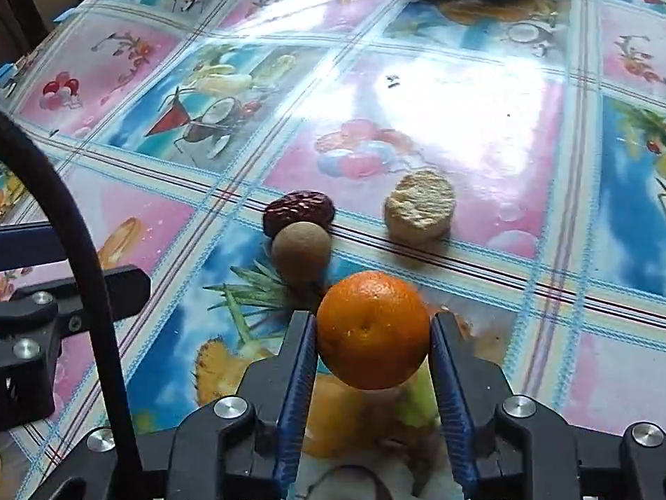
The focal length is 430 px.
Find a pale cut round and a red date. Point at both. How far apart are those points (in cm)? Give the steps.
Pale cut round: at (420, 204), depth ≈ 16.3 cm
Red date: at (299, 208), depth ≈ 17.0 cm
Difference in the image plane ≈ 4.7 cm
Depth difference = 17.0 - 16.3 = 0.7 cm
Total distance = √(difference in the image plane² + depth difference²) = √(4.7² + 0.7²) = 4.8 cm
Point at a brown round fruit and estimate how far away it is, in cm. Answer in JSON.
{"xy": [301, 252], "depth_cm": 15.1}
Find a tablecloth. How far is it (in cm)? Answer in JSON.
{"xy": [502, 112], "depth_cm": 21.2}
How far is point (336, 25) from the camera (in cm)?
29.8
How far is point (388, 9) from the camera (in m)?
0.308
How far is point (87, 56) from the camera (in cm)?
31.2
